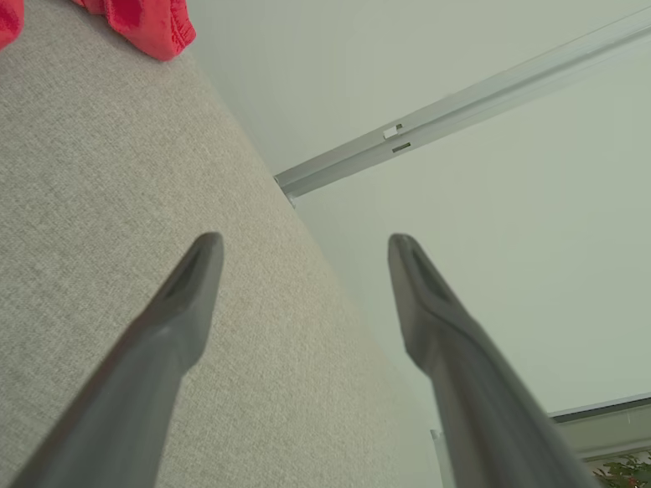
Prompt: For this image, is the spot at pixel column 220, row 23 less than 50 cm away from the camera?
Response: no

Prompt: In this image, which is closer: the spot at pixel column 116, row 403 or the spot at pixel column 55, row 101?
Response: the spot at pixel column 116, row 403

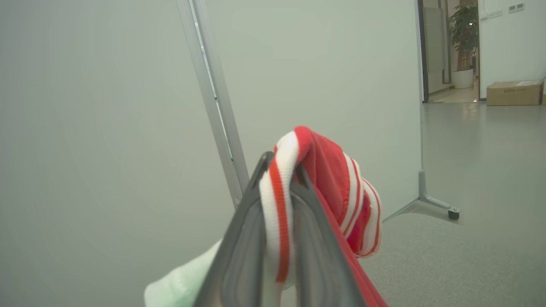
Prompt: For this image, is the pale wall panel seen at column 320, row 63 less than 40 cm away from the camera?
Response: no

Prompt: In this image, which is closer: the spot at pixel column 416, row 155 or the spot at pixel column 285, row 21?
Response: the spot at pixel column 285, row 21

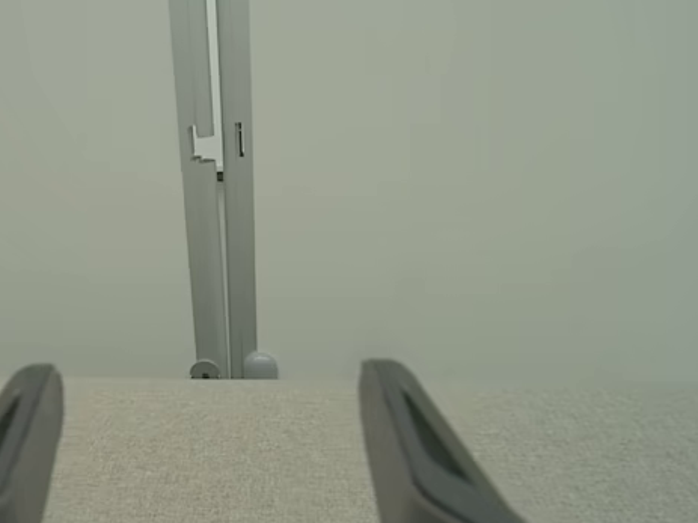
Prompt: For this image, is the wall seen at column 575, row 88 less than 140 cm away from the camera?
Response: yes

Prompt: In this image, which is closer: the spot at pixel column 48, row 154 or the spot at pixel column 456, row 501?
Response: the spot at pixel column 456, row 501

